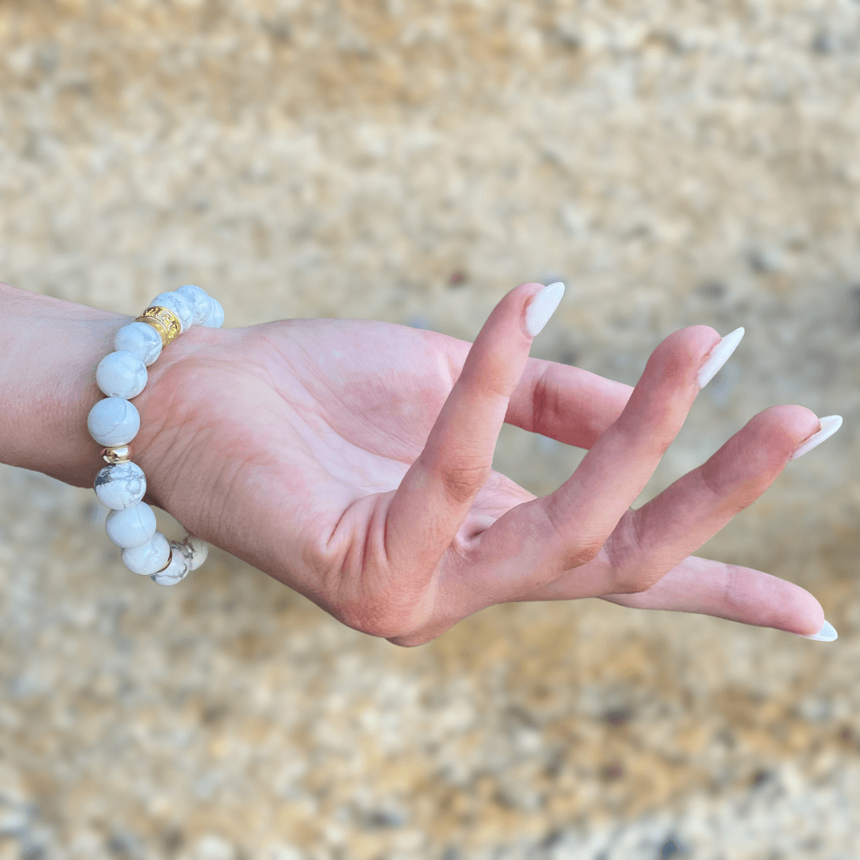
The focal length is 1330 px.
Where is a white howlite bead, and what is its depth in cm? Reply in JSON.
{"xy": [130, 525], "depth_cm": 30.9}
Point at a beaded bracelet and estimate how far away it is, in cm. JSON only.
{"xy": [126, 426], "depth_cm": 30.8}
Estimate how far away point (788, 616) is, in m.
0.314
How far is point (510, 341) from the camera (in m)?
0.261
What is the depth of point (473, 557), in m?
0.298
